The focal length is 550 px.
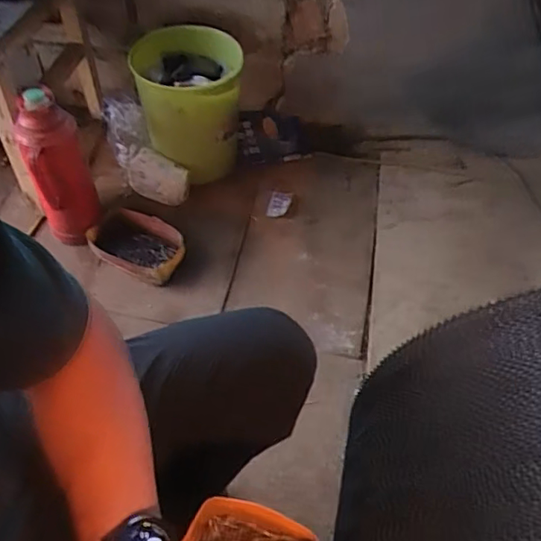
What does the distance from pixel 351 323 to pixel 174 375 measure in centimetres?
53.6

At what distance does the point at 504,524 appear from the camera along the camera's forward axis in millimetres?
322

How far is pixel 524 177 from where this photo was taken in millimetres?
1274

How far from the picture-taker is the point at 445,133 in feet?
4.312

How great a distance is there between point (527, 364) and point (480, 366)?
36mm

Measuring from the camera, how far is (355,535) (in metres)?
0.409

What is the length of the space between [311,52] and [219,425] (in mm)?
851

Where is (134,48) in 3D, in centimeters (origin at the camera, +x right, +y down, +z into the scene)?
(-28.4, -46.4, 115.1)

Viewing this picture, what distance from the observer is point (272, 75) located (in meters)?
1.241

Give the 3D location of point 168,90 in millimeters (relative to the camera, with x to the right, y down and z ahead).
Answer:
(-189, -333, 1019)

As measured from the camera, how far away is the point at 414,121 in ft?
4.267

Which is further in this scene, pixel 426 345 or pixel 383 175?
pixel 383 175

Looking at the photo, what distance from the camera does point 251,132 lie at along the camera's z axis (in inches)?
49.56

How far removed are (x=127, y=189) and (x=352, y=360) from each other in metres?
0.608

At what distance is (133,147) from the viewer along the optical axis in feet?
3.906

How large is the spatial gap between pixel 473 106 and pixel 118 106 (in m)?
0.828

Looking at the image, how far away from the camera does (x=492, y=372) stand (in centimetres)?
38.6

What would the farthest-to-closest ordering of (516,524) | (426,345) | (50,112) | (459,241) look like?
(459,241) > (50,112) > (426,345) > (516,524)

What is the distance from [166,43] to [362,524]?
98.1cm

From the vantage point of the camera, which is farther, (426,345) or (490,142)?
(490,142)

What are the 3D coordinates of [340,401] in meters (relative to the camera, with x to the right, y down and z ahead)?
(0.124, 0.232, 0.978)

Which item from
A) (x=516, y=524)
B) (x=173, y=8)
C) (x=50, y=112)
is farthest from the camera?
(x=173, y=8)
